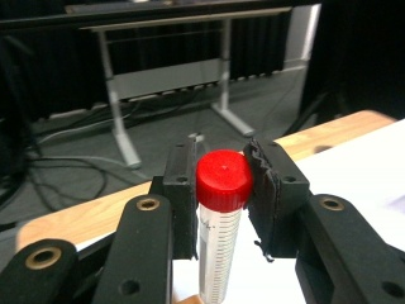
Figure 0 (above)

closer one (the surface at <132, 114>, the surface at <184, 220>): the surface at <184, 220>
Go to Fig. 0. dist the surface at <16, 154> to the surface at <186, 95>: 1.32 m
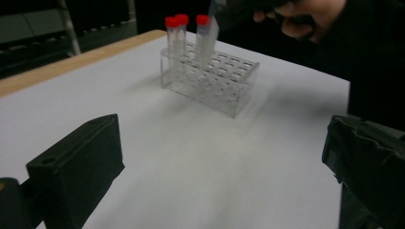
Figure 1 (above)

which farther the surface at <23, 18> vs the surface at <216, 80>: the surface at <23, 18>
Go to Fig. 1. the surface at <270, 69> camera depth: 0.51 m
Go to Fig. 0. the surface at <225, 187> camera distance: 0.08 m
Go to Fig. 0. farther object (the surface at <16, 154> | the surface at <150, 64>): the surface at <150, 64>
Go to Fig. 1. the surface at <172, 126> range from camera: 0.32 m
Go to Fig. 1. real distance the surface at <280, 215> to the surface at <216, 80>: 0.20 m
